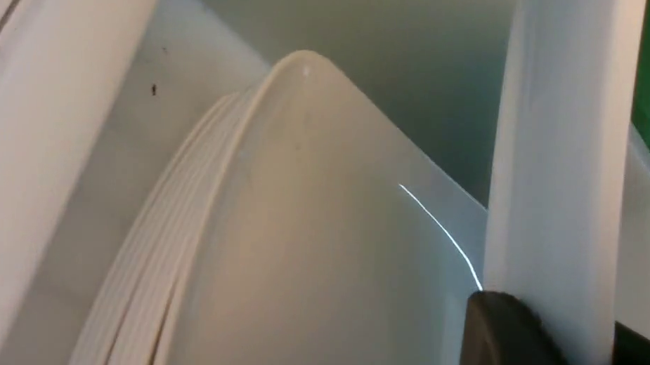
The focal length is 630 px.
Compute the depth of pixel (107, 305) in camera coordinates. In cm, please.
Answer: 23.1cm
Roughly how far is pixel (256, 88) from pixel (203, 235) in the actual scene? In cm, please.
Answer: 6.3cm
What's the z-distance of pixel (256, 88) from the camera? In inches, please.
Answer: 9.5in
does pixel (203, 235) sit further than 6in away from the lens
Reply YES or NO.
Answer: YES
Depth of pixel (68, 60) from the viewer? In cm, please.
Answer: 12.6cm
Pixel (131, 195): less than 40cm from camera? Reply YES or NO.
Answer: YES
